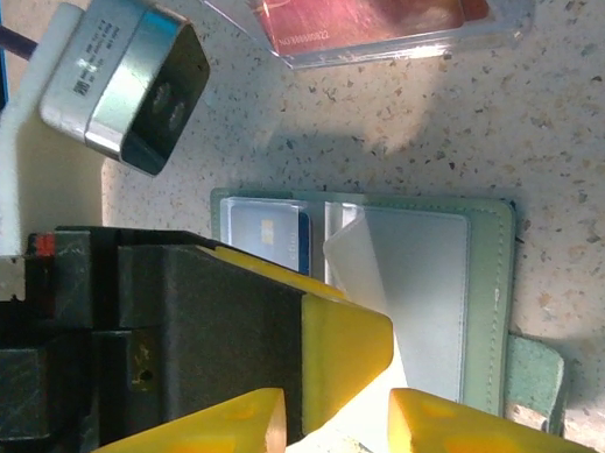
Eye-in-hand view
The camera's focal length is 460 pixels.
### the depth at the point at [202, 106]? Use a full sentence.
Seen from the camera, the point at [202, 106] lies at a depth of 259 millimeters.

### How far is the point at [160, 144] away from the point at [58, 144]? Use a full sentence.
The vector from the point at [160, 144] to the point at [58, 144] has a length of 27 millimeters.

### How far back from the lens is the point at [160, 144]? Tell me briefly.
The point at [160, 144] sits 141 millimeters from the camera.

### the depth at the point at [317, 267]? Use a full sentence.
From where the picture was taken, the point at [317, 267] is about 192 millimeters away.

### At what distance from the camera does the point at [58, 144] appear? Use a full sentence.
The point at [58, 144] has a depth from the camera of 134 millimeters.

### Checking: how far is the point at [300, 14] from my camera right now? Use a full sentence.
The point at [300, 14] has a depth from the camera of 160 millimeters.

